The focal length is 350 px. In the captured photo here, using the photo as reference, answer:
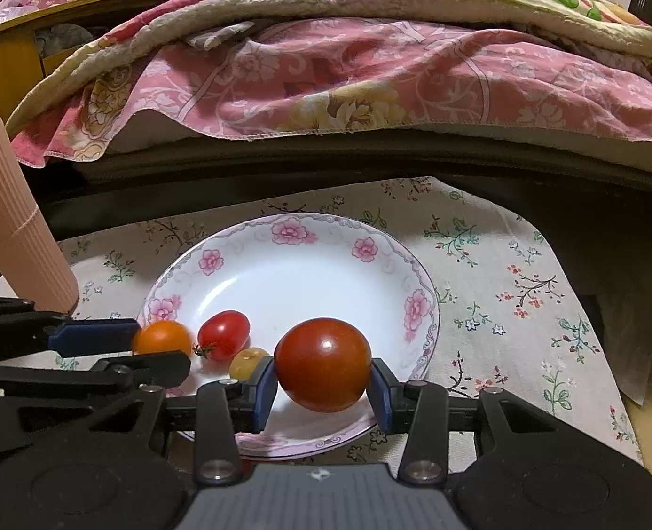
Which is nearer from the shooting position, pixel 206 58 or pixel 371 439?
pixel 371 439

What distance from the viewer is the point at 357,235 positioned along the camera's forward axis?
9.96 inches

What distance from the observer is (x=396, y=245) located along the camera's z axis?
0.765 feet

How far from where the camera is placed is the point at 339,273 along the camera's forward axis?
251mm

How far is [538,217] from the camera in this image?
0.293m

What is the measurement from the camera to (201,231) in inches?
12.27

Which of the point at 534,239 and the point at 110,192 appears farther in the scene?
the point at 110,192

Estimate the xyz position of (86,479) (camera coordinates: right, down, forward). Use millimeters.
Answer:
(-41, 36, 41)

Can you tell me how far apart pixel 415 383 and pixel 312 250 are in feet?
0.571

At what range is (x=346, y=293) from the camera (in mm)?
239

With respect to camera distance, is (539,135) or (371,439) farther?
(539,135)

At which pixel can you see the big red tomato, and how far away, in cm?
(322, 365), 12.4 cm

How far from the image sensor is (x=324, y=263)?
0.849 feet

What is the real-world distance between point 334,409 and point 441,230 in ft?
0.664

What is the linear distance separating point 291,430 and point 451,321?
0.408 ft

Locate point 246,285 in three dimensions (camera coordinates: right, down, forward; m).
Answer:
(-0.058, 0.014, 0.252)

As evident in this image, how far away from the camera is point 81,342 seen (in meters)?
0.144

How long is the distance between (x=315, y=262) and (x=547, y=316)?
6.97 inches
